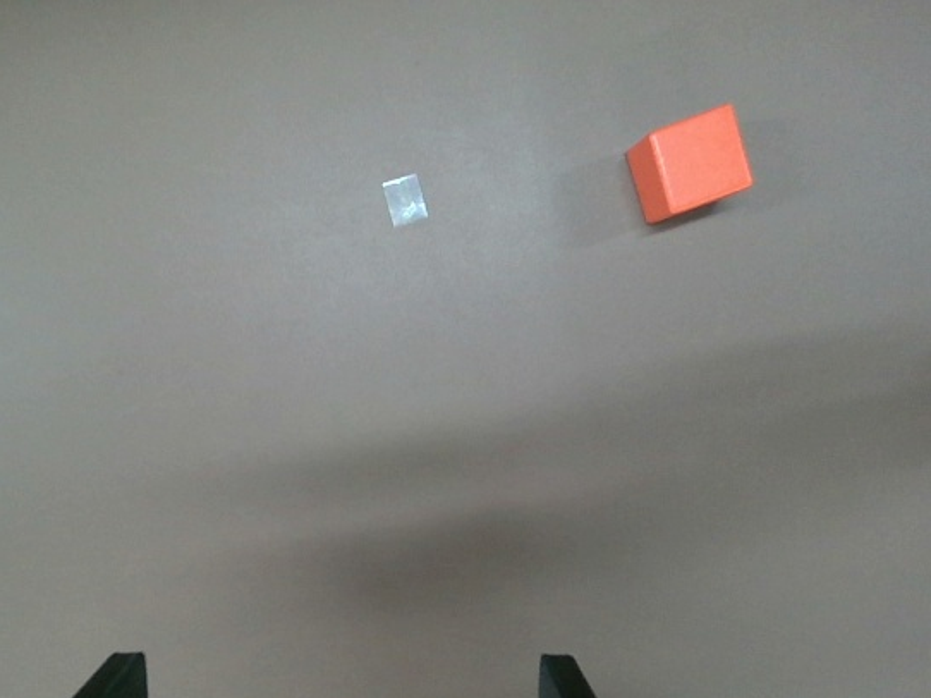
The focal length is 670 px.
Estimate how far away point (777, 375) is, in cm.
44.5
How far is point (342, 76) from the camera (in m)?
0.44
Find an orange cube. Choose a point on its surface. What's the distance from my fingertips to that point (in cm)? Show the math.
Where the fingertips would meet: at (345, 670), depth: about 16.4 cm
Orange cube: at (687, 162), depth: about 38.6 cm
Ahead = object depth - fingertip depth = 38.6 - 16.4 = 22.2 cm
Right of the fingertips: about 18.6 cm
Down from the fingertips: about -21.2 cm
Straight-line distance = sqrt(ahead^2 + right^2 + down^2) = sqrt(22.2^2 + 18.6^2 + (-21.2)^2) = 35.9 cm
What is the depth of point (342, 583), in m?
0.49
